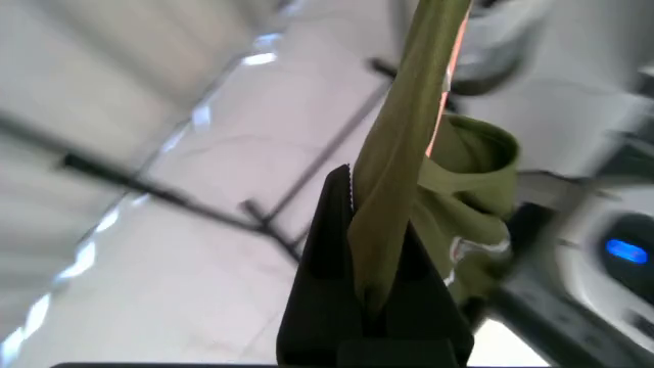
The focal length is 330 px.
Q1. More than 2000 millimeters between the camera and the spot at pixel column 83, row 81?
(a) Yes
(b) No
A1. (b)

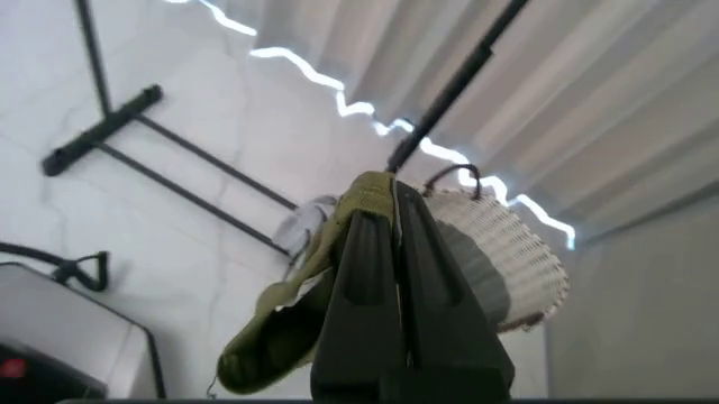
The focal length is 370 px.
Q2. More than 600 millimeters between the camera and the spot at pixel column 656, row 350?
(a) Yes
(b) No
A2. (a)

